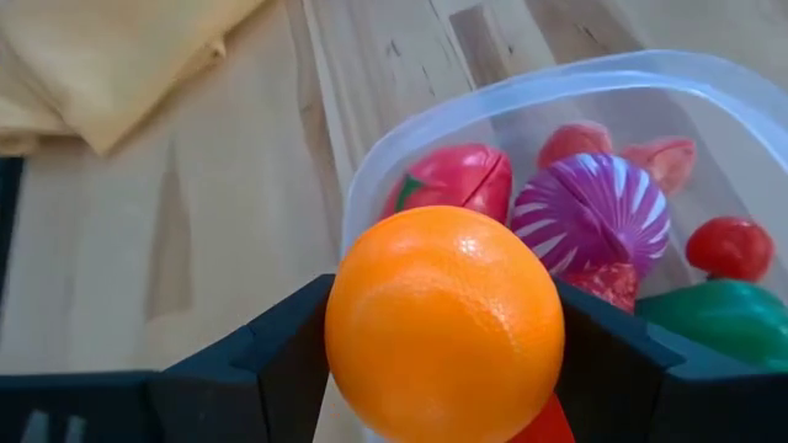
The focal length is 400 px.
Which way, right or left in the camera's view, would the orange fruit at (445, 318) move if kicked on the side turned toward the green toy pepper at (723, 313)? left
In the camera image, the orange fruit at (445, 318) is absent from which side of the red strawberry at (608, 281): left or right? right
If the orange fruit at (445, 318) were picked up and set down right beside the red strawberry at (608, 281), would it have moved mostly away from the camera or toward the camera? away from the camera
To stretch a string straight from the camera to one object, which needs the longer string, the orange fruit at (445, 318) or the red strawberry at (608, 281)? the red strawberry
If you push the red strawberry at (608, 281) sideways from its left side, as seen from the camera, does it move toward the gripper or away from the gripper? away from the gripper
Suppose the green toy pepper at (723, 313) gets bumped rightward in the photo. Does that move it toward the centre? no
